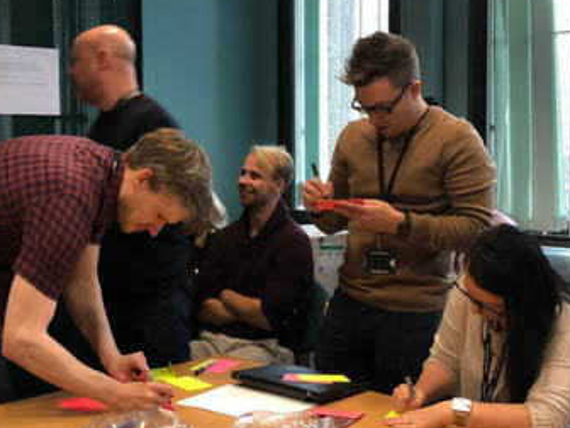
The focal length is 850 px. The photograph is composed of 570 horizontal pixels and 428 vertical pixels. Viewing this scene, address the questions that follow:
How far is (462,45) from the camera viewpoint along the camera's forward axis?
3.87m

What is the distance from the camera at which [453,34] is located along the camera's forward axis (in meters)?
3.90

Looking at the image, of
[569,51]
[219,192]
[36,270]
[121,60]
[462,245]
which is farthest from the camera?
[219,192]

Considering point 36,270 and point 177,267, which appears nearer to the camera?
point 36,270

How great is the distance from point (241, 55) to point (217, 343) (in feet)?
6.81

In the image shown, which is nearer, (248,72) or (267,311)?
(267,311)

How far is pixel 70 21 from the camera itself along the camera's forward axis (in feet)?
12.9

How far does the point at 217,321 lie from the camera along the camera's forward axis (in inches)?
126

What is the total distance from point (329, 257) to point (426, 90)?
887mm

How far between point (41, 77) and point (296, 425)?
2632mm

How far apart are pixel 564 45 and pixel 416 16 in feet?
2.25

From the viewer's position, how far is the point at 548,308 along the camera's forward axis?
6.08 ft

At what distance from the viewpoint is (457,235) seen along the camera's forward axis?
7.54 feet

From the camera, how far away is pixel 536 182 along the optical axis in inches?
146

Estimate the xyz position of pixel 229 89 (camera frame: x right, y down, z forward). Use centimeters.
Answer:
(-30, -68, 461)

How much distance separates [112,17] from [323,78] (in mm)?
1152

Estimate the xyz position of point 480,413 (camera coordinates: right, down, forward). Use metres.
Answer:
(0.39, 0.40, 1.72)

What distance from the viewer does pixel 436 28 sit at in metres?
3.89

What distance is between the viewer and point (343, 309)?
2462 mm

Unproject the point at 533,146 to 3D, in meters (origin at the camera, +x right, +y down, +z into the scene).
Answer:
(1.09, -0.29, 3.72)

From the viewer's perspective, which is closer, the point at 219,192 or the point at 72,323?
the point at 72,323

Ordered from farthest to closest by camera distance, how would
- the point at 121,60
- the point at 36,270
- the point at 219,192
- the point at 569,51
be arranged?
the point at 219,192 → the point at 569,51 → the point at 121,60 → the point at 36,270

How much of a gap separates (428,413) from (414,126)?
95 centimetres
